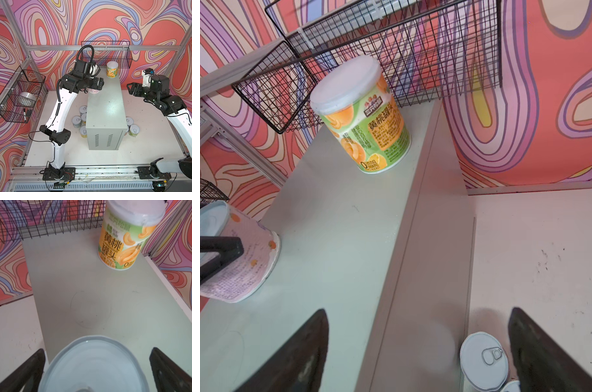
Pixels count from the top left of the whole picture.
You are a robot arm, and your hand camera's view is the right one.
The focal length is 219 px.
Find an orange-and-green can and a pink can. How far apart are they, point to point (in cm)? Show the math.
Orange-and-green can: at (364, 122), depth ≈ 20.7 cm
Pink can: at (243, 258), depth ≈ 20.4 cm
Difference across the image ≈ 16.4 cm
Depth difference = 20.7 - 20.4 = 0.3 cm
Total distance = sqrt(difference across the image^2 + depth difference^2) = sqrt(16.4^2 + 0.3^2) = 16.4 cm
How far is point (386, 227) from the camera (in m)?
0.20
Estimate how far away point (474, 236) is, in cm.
53.8
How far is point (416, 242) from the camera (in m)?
0.23
